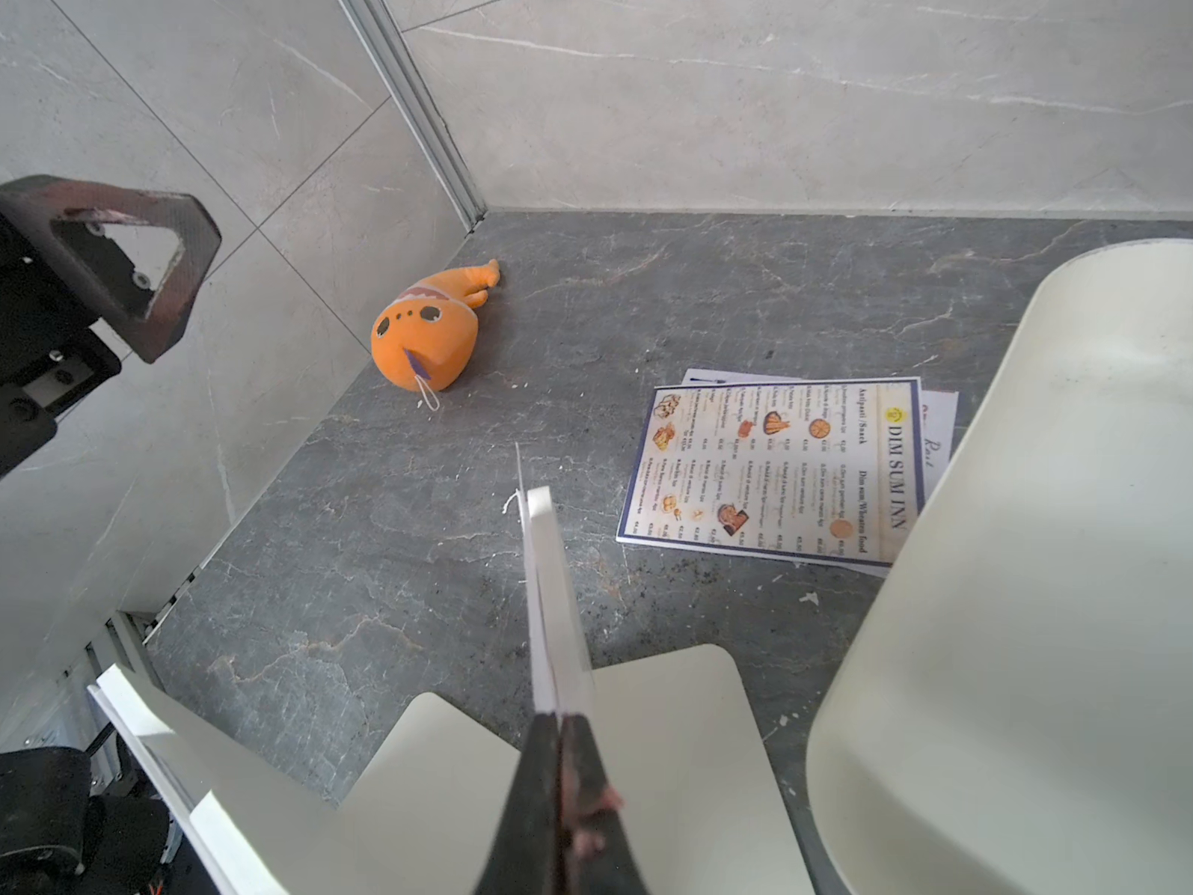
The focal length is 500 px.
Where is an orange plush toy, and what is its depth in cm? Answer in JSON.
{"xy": [428, 334], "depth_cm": 52.3}
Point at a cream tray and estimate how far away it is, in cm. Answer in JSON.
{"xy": [1080, 545], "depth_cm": 28.1}
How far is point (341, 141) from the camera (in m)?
0.678
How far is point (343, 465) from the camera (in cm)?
59.5
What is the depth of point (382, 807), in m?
0.358
